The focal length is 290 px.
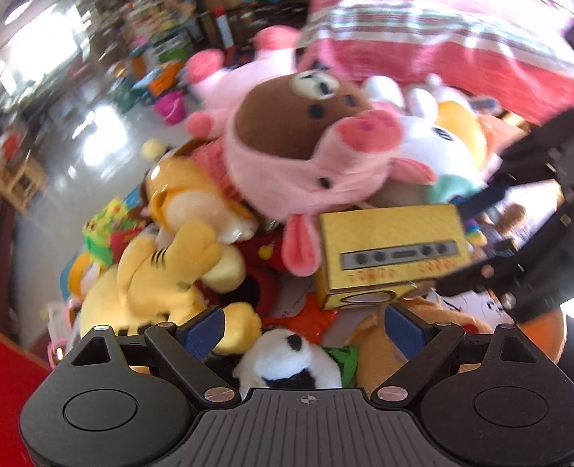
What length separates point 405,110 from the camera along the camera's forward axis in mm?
305

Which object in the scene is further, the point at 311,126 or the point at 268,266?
the point at 268,266

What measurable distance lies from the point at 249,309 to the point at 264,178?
90 millimetres

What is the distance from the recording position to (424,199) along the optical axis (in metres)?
0.225

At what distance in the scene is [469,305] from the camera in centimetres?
24.7

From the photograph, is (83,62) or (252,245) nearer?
(252,245)

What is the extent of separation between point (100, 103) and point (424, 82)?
3873mm

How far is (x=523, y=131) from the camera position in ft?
1.203

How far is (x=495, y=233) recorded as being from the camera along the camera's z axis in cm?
23.4

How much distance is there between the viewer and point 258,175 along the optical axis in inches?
7.71

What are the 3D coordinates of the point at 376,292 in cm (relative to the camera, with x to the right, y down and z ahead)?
(5.8, 3.8, 18.2)

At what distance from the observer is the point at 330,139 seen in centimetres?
16.0

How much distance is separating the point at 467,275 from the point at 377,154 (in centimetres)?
8.8

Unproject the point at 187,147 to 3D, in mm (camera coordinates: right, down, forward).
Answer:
(-121, -102, 330)

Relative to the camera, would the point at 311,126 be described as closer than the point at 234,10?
Yes

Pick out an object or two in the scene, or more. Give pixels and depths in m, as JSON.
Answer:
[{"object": "small panda plush", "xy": [289, 360], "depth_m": 0.152}]

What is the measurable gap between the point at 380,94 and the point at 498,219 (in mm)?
211

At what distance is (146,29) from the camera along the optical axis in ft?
6.764
